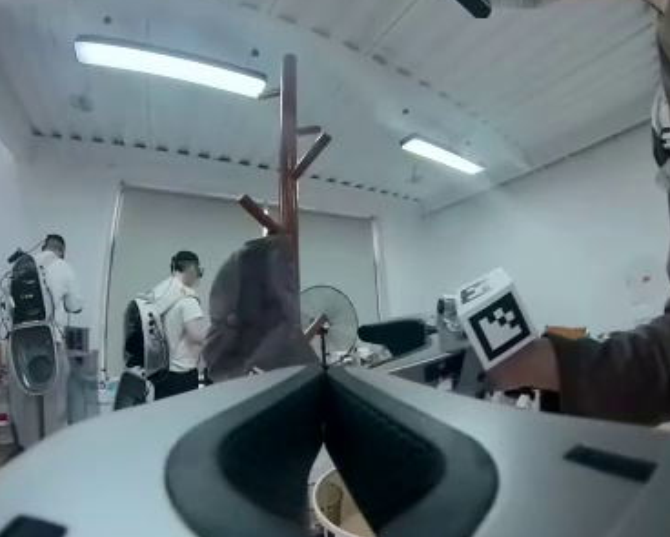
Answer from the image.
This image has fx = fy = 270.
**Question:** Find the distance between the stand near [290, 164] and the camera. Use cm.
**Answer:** 44.2

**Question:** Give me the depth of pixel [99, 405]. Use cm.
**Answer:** 198.9

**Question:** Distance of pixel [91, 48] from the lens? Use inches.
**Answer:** 34.8

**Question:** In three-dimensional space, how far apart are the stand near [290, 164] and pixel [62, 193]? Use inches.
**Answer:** 128.5

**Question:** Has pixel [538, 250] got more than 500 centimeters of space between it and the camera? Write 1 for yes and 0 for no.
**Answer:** 0

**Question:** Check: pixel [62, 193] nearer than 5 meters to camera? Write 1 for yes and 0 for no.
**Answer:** 1

